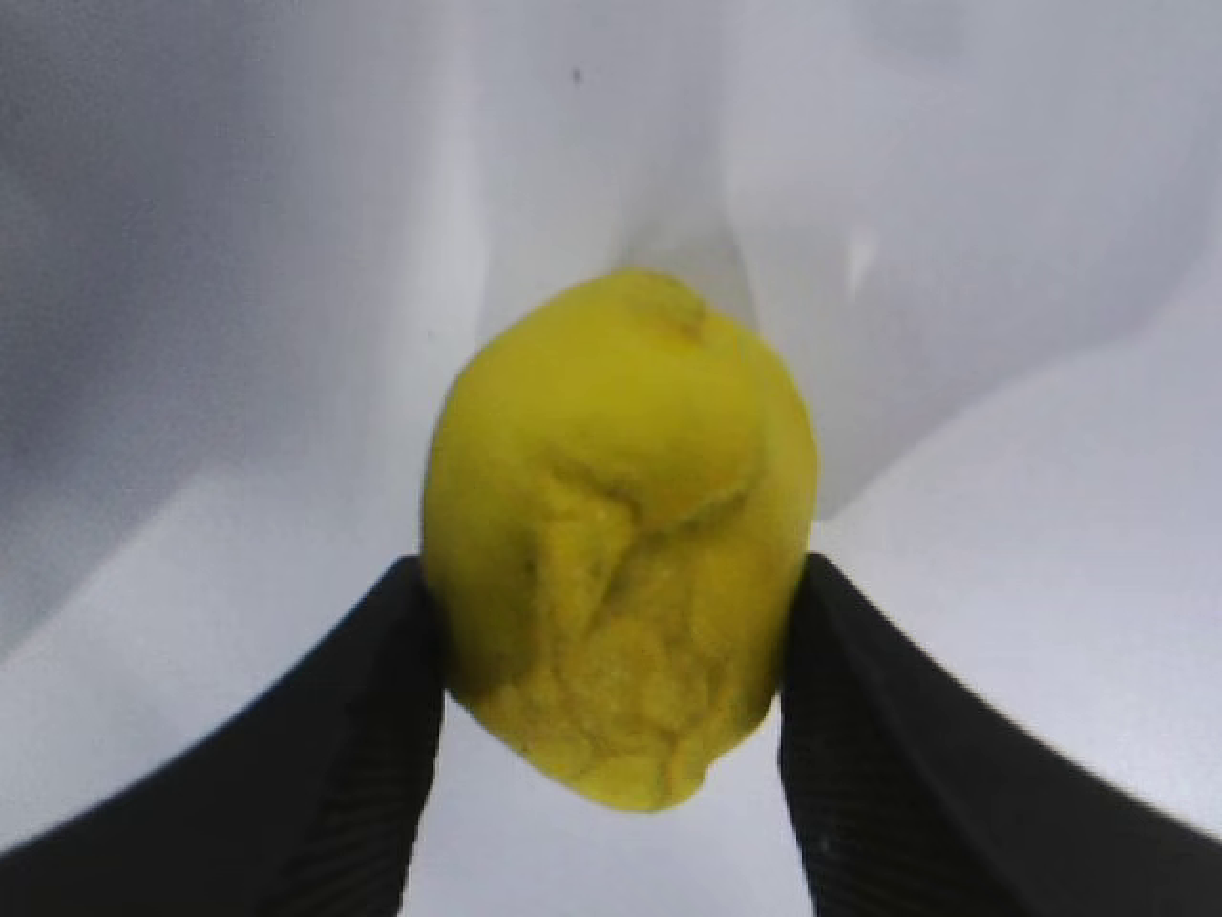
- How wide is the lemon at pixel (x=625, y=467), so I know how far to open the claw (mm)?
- 45 millimeters, roughly.
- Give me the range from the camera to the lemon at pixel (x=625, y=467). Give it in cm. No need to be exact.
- Roughly 10 centimeters.
